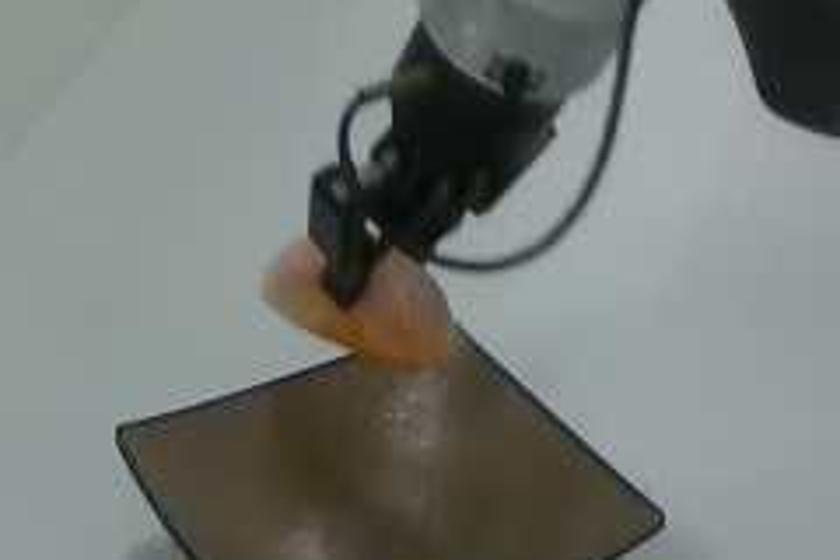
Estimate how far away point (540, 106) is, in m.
0.91
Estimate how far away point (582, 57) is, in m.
0.88
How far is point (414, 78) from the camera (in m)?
0.93
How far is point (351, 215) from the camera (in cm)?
95.6
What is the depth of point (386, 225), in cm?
99.4
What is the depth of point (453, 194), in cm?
101.6
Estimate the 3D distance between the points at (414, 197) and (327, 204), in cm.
4.4
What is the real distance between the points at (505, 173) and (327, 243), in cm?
10.0
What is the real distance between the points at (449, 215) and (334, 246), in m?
0.08
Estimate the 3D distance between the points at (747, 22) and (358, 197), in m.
0.19
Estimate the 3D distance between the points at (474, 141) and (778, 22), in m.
0.16
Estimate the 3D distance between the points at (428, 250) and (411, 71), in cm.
14.3
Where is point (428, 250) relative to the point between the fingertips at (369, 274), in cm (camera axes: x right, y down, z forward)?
2.8, -1.2, -1.1
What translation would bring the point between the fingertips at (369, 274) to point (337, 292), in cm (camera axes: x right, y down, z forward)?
-1.8, 1.0, -2.6
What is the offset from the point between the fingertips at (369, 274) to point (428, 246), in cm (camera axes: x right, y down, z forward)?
2.8, -1.3, -1.2
